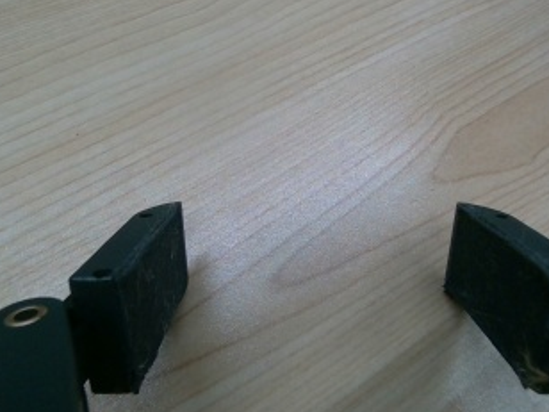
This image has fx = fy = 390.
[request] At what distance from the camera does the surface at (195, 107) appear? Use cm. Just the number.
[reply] 13.7
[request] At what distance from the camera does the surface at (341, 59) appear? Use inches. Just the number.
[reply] 5.8
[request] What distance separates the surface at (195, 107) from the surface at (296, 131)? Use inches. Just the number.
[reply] 1.5
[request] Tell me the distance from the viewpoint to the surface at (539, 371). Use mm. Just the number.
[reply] 64
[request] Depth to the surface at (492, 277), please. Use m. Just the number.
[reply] 0.075
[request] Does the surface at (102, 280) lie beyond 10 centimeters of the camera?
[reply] no
